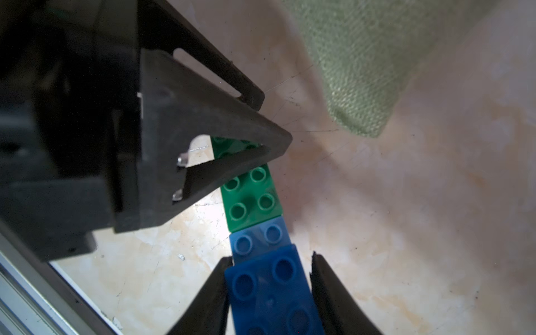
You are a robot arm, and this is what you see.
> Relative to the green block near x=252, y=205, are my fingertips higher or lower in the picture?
The fingertips are lower in the picture.
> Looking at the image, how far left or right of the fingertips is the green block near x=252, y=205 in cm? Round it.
Roughly 1 centimeter to the left for the green block near x=252, y=205.
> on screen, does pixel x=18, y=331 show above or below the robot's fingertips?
Pixel x=18, y=331 appears below the robot's fingertips in the photo.
